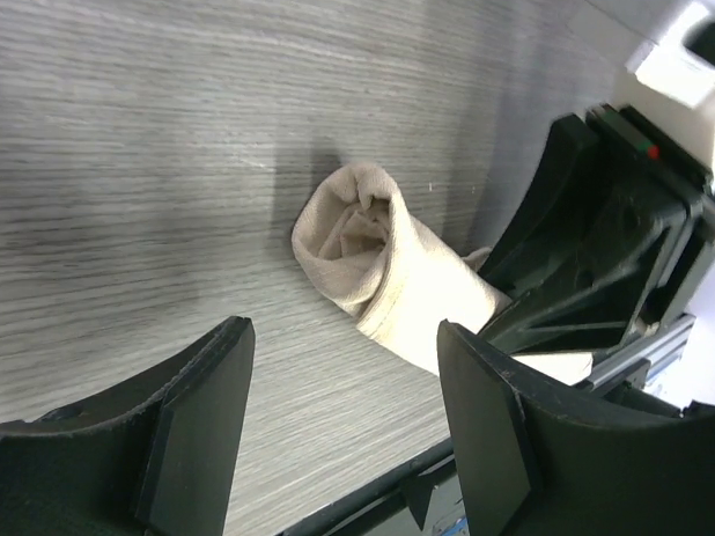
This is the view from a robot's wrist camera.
- camera-nearest of the point at x=290, y=182 and the point at x=110, y=251: The point at x=110, y=251
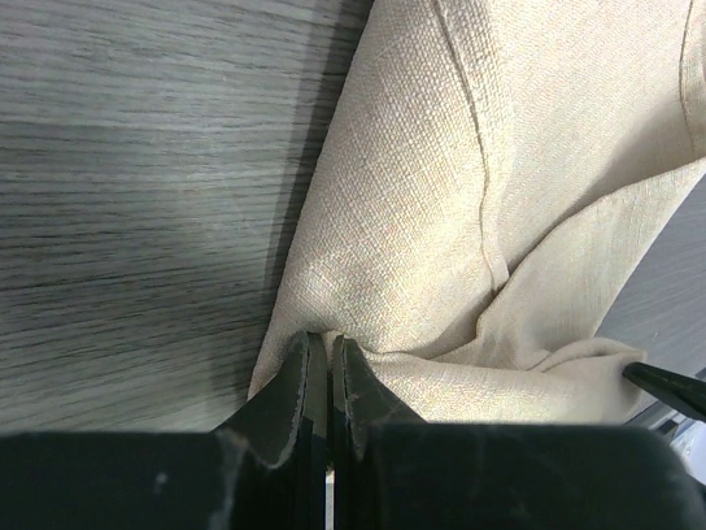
- camera-nearest of the point at x=295, y=64 and the point at x=693, y=161: The point at x=295, y=64
